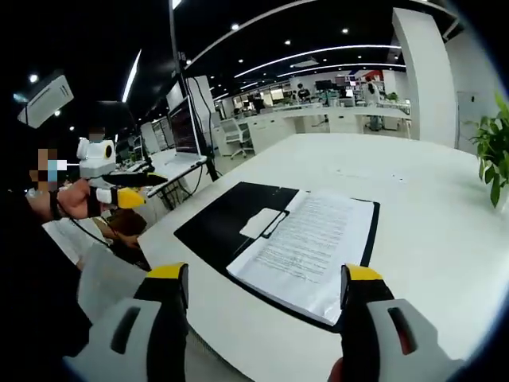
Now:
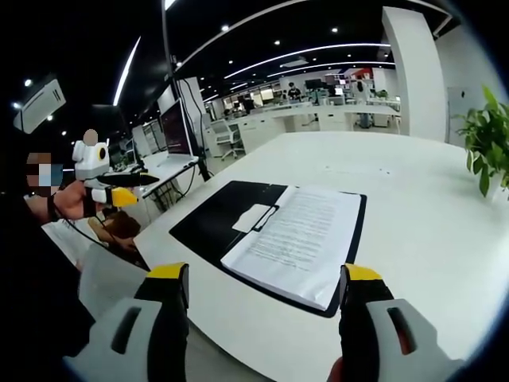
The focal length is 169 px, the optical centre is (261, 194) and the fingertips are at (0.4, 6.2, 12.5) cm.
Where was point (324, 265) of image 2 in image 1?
[334, 278]
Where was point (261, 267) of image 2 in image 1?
[269, 278]
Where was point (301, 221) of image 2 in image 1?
[311, 229]
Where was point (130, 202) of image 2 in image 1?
[136, 203]
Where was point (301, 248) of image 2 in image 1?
[312, 259]
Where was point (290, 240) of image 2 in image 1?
[300, 250]
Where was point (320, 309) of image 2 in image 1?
[329, 324]
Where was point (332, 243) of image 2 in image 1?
[344, 254]
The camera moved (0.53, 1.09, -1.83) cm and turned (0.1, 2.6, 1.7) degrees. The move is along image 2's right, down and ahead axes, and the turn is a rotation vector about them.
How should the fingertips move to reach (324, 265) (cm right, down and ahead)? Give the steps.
In image 1: (334, 278)
Lens distortion: too large to triangulate
Estimated depth ≈ 24.6 cm
Right of the camera ≈ 10.4 cm
Down from the camera ≈ 11.6 cm
From the fingertips = (right, down, depth) − fingertips = (10.4, 11.6, 24.6) − (0.4, 6.2, 12.5) = (10.0, 5.4, 12.1) cm
Between the fingers? no
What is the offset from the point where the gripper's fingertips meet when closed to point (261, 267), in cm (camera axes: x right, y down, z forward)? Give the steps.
In image 1: (269, 278)
Lens distortion: too large to triangulate
Estimated depth ≈ 27.5 cm
Right of the camera ≈ 0.0 cm
Down from the camera ≈ 12.7 cm
From the fingertips = (right, down, depth) − fingertips = (0.0, 12.7, 27.5) − (0.4, 6.2, 12.5) = (-0.4, 6.5, 15.0) cm
Between the fingers? no
